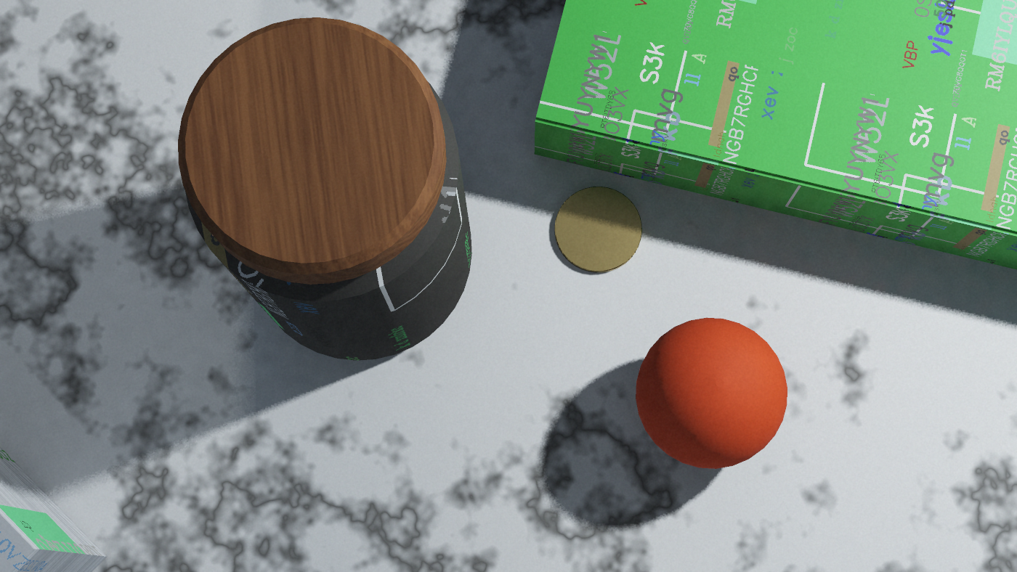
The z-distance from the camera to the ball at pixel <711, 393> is 0.414 m.
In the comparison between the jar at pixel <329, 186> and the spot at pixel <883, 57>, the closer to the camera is the jar at pixel <329, 186>.
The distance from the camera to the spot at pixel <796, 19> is 0.440 m.
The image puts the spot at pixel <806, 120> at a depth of 0.434 m.
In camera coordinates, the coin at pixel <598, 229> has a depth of 0.461 m.
